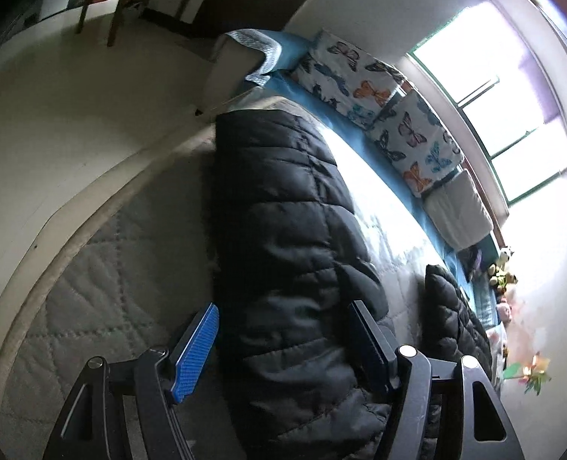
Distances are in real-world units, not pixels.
Let me check the distance from point (318,75) to point (407,353). Use a full sentence.
Answer:
The segment joining point (318,75) and point (407,353) has a length of 154.0 cm.
Let me check the distance from point (356,321) to point (199,76). Use a full sentence.
Answer:
The segment joining point (356,321) and point (199,76) has a length of 167.8 cm.
Let me check the distance from point (123,225) to point (150,256). Use a full sentence.
Answer:
The segment joining point (123,225) and point (150,256) has a length of 3.1 cm.
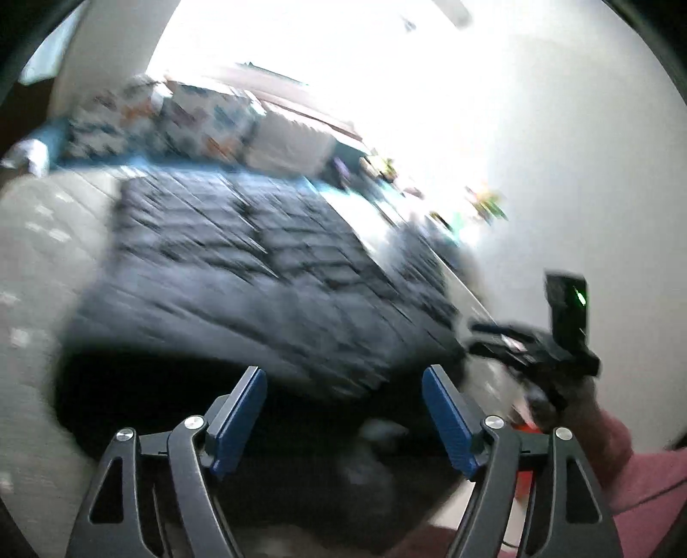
Let me check the distance from point (501,183) to point (412,85). Use a full sentence.
Answer:
The segment joining point (501,183) and point (412,85) has a length of 148.2 cm.
Let me check the distance from point (242,281) to point (344,105). Use a full sentence.
Answer:
The segment joining point (242,281) and point (344,105) has a length of 296.8 cm.
Let me check the distance from point (492,149) to point (322,428). Use a full sentence.
Answer:
The segment joining point (492,149) and point (322,428) has a length of 208.0 cm.
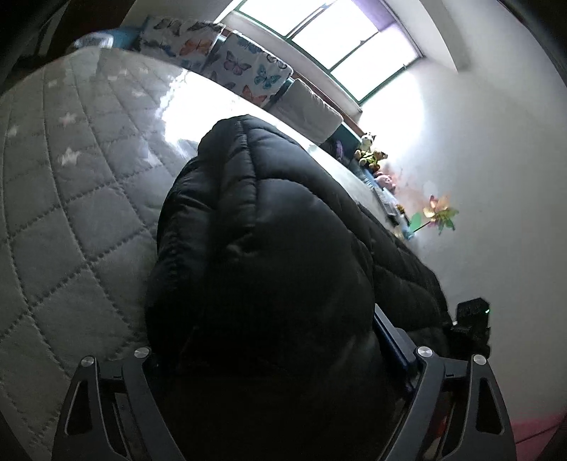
Let me check the distance from point (316,83) to point (371,149). Use a full sentence.
Answer:
The segment joining point (316,83) and point (371,149) has a length of 106.4 cm.
Let me check the distance from point (361,361) to point (299,365). Use a full sentence.
Answer:
The segment joining point (361,361) and point (299,365) has a length of 2.8 cm.
Let me check the distance from point (424,232) to point (125,295). Use a full sentence.
Answer:
The segment joining point (424,232) and point (125,295) has a length of 210.4 cm.
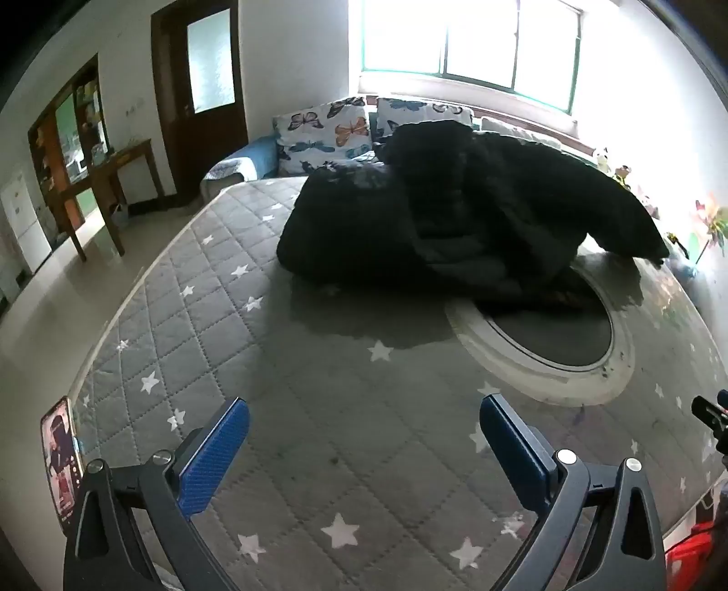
Let me check the distance from point (379,106) to point (203,185). Use a full sentence.
Answer:
The segment joining point (379,106) and point (203,185) has a length of 118.2 cm.
Let me check the distance from point (281,168) to point (340,117). Use a full sentence.
Answer:
The segment joining point (281,168) and point (340,117) has a length of 51.4 cm.
Let me check the distance from point (457,391) to point (536,161). Use a full sentence.
Answer:
The segment joining point (457,391) and point (536,161) has a length of 34.9 cm.
